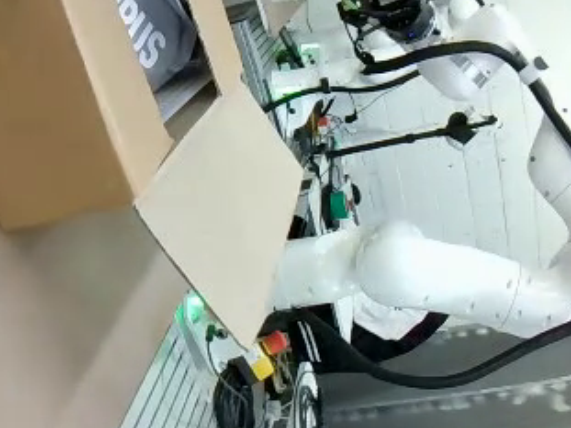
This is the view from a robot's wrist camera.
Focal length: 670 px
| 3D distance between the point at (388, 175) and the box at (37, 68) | 138.5 in |
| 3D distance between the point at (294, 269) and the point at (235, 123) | 17.8 in |
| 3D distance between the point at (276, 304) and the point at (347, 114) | 83.6 in |
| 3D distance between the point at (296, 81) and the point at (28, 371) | 68.3 in |
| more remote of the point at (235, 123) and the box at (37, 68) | the point at (235, 123) |
